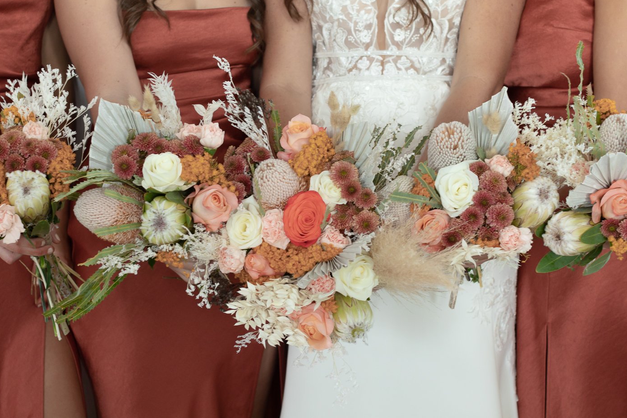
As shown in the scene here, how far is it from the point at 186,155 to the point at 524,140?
0.82 m

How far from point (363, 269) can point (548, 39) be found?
115 cm

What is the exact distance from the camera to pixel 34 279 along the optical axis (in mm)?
2436

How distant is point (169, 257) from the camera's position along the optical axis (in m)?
1.90

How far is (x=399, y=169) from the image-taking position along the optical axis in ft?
6.29

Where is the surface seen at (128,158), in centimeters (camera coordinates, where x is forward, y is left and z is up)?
(189, 44, 12)

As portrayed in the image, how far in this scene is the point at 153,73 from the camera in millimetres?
2541

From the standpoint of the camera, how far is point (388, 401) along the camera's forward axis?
7.17 feet

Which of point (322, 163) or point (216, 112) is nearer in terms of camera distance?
point (322, 163)

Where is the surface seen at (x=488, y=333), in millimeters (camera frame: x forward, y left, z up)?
(2265, -515, -367)

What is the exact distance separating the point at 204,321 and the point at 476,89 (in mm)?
1130

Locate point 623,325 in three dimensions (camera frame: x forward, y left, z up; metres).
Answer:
(2.41, -0.97, -0.37)

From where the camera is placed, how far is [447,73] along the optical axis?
96.2 inches

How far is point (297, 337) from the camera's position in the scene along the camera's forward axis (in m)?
1.81

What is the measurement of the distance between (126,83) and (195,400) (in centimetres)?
103

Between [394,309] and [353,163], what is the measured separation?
55 centimetres

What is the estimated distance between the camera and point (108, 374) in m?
2.48

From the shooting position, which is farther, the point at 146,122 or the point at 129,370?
the point at 129,370

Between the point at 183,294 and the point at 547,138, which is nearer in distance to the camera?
the point at 547,138

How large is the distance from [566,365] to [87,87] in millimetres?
1756

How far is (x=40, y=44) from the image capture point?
2.70 metres
